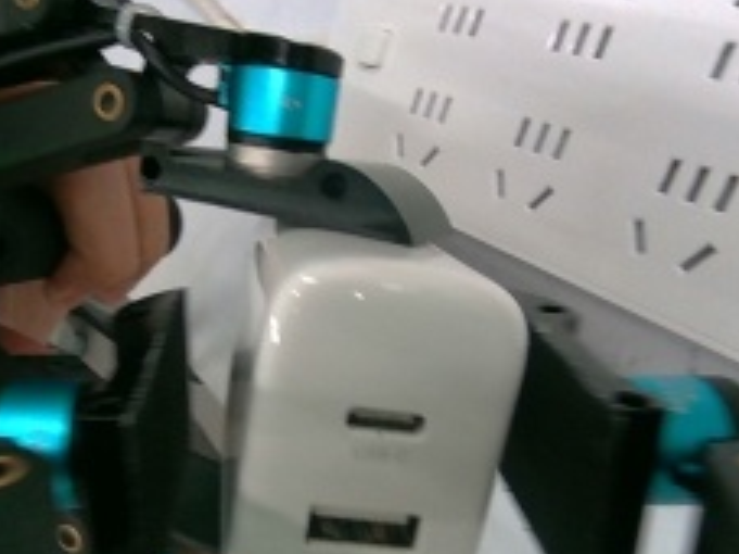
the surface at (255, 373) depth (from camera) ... 59 mm
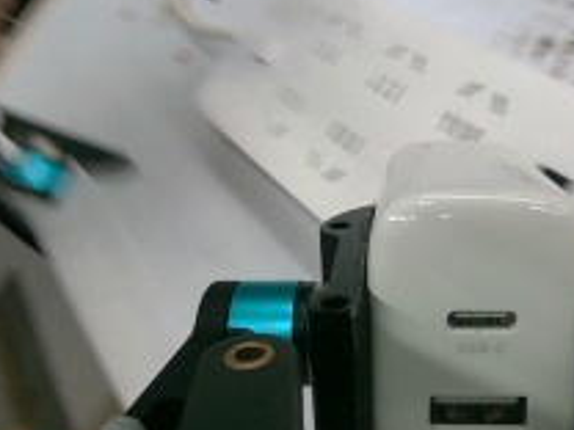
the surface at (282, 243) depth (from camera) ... 272 mm
